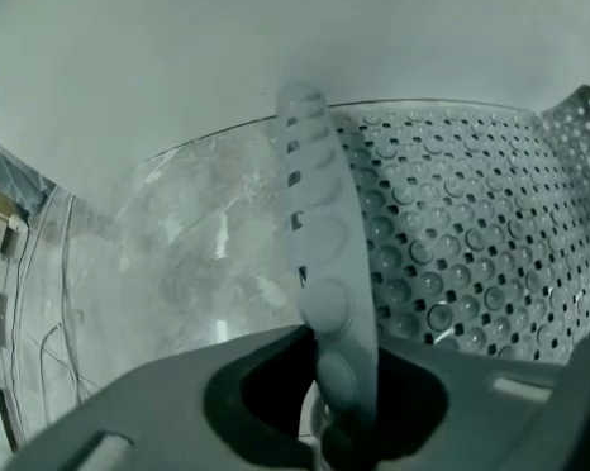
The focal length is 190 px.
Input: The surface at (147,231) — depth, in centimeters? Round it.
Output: about 21 cm
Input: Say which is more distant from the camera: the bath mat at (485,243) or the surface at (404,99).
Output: the surface at (404,99)
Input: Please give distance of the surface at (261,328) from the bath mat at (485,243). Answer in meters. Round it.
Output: about 0.20 m
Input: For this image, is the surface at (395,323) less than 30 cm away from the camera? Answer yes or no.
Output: yes
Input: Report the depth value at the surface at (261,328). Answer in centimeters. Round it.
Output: about 14 cm
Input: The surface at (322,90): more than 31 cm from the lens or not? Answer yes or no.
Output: no
